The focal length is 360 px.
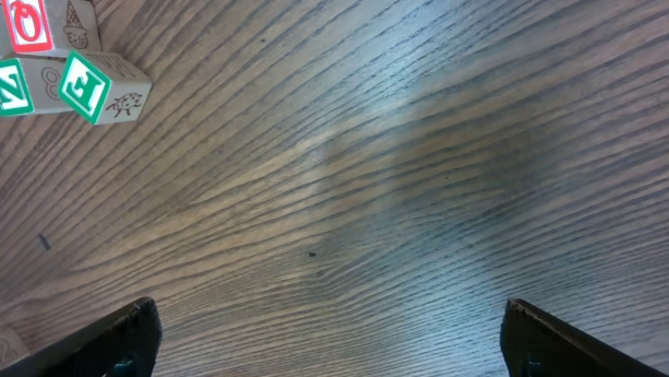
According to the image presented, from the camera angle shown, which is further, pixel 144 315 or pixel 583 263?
pixel 583 263

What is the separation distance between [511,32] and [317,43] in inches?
3.55

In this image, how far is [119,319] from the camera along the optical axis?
0.254 ft

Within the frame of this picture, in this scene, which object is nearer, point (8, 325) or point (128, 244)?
point (128, 244)

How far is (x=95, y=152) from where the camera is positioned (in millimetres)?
237

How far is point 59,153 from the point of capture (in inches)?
9.68

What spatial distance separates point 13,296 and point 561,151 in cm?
42.7

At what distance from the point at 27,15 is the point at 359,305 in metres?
0.24

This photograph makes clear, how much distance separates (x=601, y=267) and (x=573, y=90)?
0.284 feet

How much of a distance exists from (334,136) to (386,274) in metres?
0.08

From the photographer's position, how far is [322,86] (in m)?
0.18

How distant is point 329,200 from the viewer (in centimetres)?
20.1

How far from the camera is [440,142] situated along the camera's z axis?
0.579ft

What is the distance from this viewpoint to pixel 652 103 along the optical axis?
150 millimetres

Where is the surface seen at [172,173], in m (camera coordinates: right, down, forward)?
(-0.104, -0.010, 0.225)

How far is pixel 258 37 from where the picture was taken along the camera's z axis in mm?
187

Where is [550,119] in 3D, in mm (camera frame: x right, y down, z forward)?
(98, -31, 161)

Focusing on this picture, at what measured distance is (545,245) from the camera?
176 mm

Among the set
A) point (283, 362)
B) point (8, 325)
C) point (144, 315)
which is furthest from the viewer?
point (8, 325)

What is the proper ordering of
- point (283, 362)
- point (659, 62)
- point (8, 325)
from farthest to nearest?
point (8, 325) → point (283, 362) → point (659, 62)

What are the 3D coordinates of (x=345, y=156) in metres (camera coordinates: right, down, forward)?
(0.006, -0.017, 0.191)

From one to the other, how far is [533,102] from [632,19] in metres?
0.05

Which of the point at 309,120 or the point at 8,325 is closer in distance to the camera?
the point at 309,120
